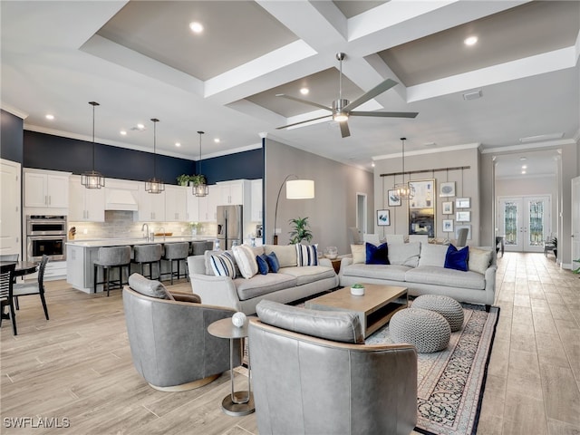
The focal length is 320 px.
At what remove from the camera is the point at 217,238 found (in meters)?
8.16

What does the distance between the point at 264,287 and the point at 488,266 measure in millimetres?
3292

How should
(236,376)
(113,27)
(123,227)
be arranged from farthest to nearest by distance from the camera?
(123,227) > (113,27) > (236,376)

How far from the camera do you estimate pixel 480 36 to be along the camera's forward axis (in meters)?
3.72

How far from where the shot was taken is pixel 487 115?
5801 millimetres

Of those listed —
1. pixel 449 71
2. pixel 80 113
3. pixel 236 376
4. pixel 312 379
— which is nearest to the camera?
pixel 312 379

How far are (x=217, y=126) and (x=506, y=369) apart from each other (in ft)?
19.2

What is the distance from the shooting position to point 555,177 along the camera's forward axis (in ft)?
41.0

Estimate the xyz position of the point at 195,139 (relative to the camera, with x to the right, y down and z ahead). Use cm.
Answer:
(-218, -180, 747)

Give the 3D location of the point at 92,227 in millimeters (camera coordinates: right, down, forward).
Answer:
(-4651, 225, 7668)

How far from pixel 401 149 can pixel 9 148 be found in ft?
26.7

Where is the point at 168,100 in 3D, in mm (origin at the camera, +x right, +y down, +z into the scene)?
(-1898, -1827, 5059)

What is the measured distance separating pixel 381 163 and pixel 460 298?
552 centimetres

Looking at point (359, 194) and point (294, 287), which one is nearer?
point (294, 287)

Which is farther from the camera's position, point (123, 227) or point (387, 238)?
point (123, 227)

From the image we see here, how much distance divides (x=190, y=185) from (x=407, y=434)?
28.1 feet

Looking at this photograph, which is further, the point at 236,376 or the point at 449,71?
the point at 449,71

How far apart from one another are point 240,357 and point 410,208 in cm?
744

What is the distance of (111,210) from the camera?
7969 millimetres

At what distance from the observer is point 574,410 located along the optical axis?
2.16 meters

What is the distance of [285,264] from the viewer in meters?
5.27

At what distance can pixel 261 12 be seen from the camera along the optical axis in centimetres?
325

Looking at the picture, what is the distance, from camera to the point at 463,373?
2648 millimetres
